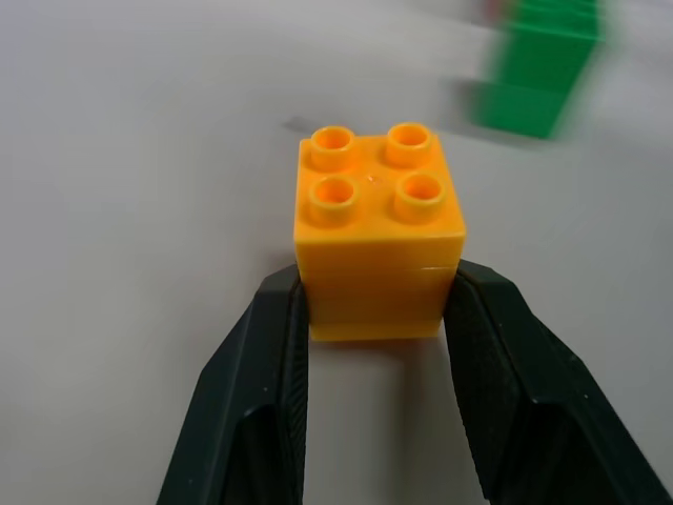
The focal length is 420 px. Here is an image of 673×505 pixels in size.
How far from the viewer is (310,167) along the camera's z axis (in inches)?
3.62

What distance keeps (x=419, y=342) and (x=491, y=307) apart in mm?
31

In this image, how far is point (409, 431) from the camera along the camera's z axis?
92 mm

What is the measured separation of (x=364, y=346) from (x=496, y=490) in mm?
42

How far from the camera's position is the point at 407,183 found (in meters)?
0.08

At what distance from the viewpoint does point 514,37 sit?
0.13 metres

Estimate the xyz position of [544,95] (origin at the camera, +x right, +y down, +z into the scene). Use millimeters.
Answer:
(70, -54, 139)

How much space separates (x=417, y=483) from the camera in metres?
0.09

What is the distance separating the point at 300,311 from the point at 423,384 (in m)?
0.04

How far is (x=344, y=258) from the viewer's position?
0.08 metres

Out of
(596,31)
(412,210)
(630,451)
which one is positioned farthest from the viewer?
(596,31)

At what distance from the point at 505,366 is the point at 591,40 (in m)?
0.11

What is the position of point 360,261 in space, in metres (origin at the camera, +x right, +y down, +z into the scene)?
(0.005, 0.001, 0.081)

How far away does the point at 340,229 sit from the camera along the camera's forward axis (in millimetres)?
79

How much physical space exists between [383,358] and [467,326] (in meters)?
0.03

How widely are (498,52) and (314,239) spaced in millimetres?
101

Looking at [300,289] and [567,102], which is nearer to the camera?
[300,289]

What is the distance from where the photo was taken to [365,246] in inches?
3.08

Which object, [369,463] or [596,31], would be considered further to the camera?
[596,31]

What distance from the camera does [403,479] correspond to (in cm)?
8.7

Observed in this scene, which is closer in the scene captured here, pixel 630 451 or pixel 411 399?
pixel 630 451

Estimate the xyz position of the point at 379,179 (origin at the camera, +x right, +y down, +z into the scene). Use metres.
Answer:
(0.009, -0.016, 0.088)

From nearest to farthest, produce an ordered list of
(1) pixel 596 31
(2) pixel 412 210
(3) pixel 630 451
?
(3) pixel 630 451 → (2) pixel 412 210 → (1) pixel 596 31
